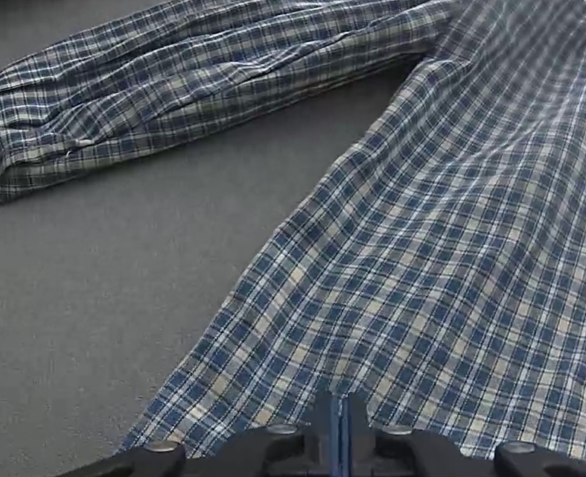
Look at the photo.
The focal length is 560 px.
[request] Which is nearer in depth, the spot at pixel (583, 103) or the spot at pixel (489, 236)?
[reply] Pretty sure it's the spot at pixel (489, 236).
[request] Which is nearer in depth, the spot at pixel (349, 364) or the spot at pixel (203, 127)?
[reply] Pretty sure it's the spot at pixel (349, 364).
[request] Which is nearer in depth, the spot at pixel (485, 387) or the spot at pixel (435, 88)?
[reply] Pretty sure it's the spot at pixel (485, 387).
[request] Distance between the spot at pixel (583, 103) and the spot at pixel (435, 88) please
In metres, please.
[reply] About 0.079 m.
[request] depth from camera for the spot at pixel (240, 161)
In metres, please.
[reply] Around 0.258 m.
